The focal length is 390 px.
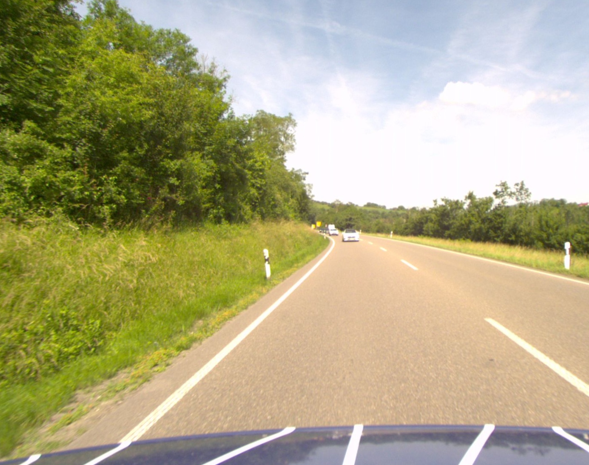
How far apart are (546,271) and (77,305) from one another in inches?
512

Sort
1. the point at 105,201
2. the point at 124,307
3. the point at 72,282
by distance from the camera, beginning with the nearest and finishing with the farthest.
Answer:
the point at 72,282 < the point at 124,307 < the point at 105,201

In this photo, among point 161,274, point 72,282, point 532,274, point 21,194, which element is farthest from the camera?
point 532,274

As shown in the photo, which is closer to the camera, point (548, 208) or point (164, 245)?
point (164, 245)

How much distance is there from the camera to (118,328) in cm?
775

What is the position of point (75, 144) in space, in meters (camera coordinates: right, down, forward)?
(-5.35, -2.20, 10.86)

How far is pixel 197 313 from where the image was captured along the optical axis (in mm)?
8257

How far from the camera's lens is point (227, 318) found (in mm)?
7552

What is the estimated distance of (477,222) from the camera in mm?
58396

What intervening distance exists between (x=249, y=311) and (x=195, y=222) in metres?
10.6

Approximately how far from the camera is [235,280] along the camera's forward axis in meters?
14.0

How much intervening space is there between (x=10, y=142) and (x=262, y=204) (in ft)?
65.2

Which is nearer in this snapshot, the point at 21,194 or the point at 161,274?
the point at 21,194

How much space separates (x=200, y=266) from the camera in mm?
12602

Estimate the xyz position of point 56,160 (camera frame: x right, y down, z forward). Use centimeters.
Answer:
(-521, -163, 983)

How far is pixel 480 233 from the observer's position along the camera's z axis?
59541 mm

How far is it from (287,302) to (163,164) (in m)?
7.32

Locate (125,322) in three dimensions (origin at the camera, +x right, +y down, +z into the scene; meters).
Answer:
(-2.81, 1.57, 7.31)

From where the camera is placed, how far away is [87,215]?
1090 cm

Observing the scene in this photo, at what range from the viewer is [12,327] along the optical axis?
6.09m

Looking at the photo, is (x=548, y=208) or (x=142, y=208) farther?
(x=548, y=208)

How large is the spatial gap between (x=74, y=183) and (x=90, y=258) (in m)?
2.35

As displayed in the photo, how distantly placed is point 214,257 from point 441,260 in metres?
10.4
